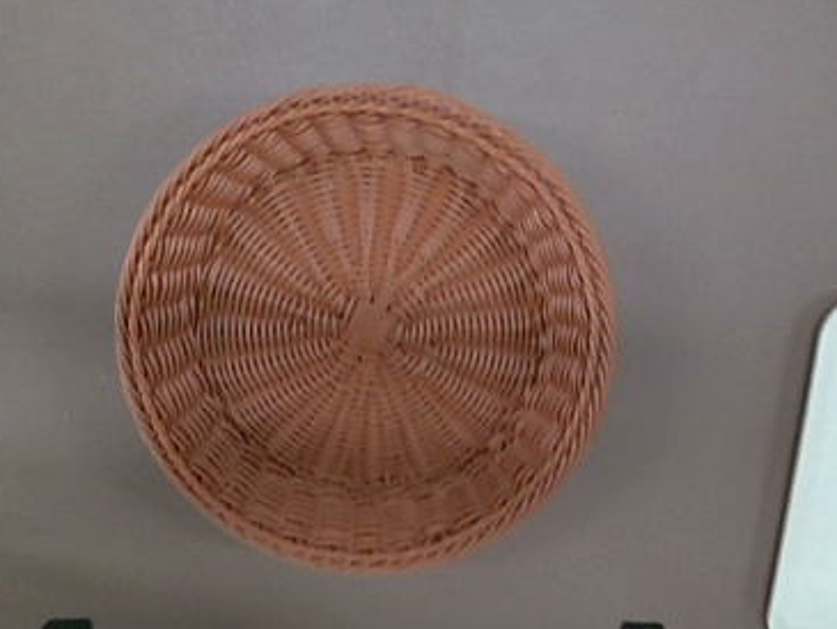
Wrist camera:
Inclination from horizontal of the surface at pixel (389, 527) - 55°
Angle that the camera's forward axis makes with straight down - 10°
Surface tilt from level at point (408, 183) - 4°
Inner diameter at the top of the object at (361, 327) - 27.4 centimetres
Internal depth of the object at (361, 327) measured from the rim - 4.7 centimetres
